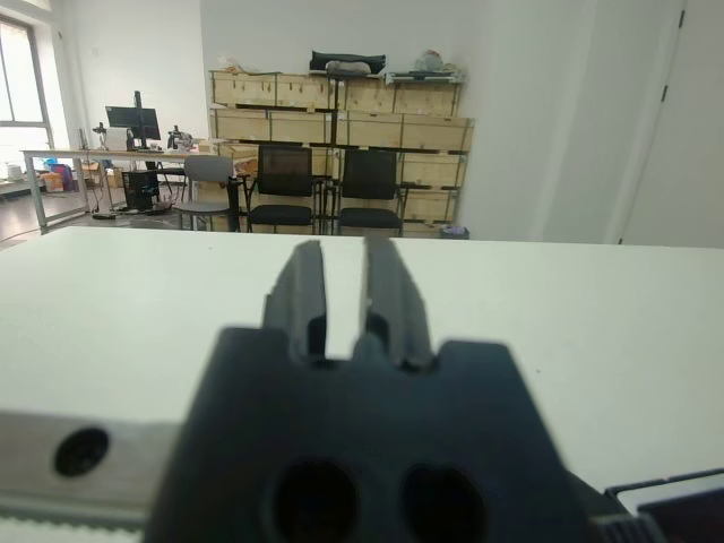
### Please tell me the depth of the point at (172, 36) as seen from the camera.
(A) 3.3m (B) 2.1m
(A) 3.3m

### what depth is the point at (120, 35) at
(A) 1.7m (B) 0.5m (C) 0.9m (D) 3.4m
(D) 3.4m

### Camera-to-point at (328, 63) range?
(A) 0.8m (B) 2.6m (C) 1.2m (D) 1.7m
(B) 2.6m

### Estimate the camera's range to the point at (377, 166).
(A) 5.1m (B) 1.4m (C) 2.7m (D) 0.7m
(C) 2.7m

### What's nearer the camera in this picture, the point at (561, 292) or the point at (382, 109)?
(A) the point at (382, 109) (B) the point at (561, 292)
(B) the point at (561, 292)

